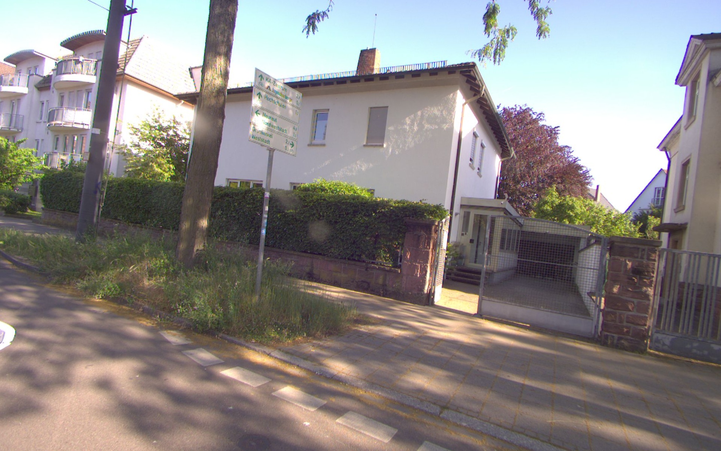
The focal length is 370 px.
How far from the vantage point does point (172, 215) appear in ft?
39.3

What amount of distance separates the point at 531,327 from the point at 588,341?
945 mm

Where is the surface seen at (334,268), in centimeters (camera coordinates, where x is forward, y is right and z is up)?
(896, -67, -78)

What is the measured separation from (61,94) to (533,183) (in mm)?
50176

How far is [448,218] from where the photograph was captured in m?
8.77

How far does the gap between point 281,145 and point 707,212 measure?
49.4 feet

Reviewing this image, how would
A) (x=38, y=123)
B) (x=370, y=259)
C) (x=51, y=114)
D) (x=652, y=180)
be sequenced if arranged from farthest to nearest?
(x=652, y=180)
(x=38, y=123)
(x=51, y=114)
(x=370, y=259)

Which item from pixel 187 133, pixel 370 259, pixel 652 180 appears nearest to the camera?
pixel 370 259

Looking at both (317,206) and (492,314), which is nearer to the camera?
(492,314)

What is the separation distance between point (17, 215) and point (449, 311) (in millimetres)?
22441

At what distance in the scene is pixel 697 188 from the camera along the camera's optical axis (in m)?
13.0

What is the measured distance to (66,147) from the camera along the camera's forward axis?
24.0m

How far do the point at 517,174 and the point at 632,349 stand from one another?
41.2 metres

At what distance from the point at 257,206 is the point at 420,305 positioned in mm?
5294

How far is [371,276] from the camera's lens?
27.8ft

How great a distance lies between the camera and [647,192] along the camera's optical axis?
50.9 m

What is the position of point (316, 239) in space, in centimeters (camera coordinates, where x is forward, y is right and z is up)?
(935, -116, -10)

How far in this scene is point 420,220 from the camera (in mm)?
7946

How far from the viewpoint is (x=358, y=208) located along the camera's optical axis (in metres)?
8.75

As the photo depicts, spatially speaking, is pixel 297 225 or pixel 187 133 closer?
pixel 297 225

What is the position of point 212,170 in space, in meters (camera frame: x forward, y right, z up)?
(6.53, -2.64, 1.11)

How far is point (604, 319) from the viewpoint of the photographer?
21.1 ft

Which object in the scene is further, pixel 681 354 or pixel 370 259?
pixel 370 259
